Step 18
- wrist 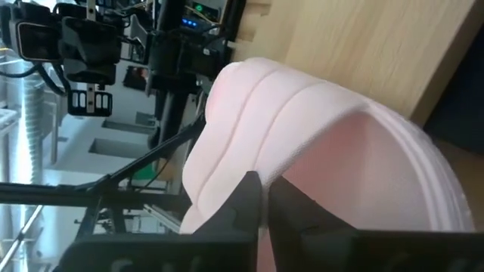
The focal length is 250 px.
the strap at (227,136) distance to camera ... 0.142 metres
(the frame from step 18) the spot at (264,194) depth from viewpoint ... 0.090 metres
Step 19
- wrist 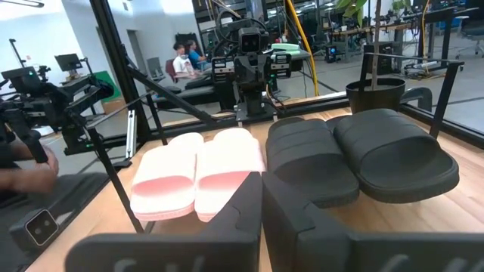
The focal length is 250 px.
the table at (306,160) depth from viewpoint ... 0.294 metres
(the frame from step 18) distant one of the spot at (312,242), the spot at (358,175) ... the spot at (358,175)
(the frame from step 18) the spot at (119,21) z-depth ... 0.351 metres
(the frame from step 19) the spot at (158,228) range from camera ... 0.370 metres
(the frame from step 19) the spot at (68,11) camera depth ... 4.643 metres
